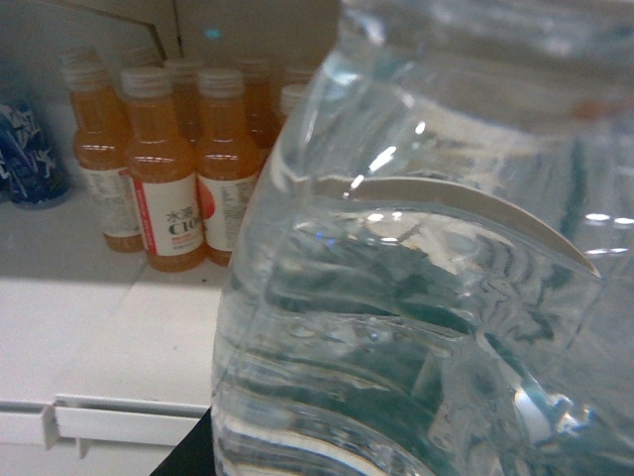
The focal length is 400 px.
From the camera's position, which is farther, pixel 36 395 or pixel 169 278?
pixel 169 278

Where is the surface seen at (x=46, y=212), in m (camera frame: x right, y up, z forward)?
(-0.367, 0.045, 0.516)

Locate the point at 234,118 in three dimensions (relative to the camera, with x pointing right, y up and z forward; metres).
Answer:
(-0.082, 0.116, 0.355)

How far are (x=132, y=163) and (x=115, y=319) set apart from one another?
0.145 metres

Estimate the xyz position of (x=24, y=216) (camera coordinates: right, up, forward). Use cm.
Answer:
(-38.9, 3.9, 50.8)

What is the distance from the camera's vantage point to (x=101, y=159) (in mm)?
389

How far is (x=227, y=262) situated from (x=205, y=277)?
0.027 m

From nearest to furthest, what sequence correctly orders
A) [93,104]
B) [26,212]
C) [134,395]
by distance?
[134,395] → [93,104] → [26,212]

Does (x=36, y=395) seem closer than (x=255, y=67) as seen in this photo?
Yes

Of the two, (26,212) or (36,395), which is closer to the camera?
(36,395)

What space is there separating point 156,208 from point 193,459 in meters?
0.329

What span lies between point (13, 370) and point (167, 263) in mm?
153

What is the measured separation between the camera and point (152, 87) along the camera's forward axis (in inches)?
13.04

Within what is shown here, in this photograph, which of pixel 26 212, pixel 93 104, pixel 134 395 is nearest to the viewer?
pixel 134 395

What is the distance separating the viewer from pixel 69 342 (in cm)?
34.9

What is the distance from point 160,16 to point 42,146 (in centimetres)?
22.7

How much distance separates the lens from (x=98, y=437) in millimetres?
302

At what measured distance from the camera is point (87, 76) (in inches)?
14.25

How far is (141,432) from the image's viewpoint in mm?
300

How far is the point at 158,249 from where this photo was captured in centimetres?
40.2

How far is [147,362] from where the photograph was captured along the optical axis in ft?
1.076

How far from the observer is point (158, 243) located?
0.397 metres

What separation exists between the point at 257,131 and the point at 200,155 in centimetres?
6.6
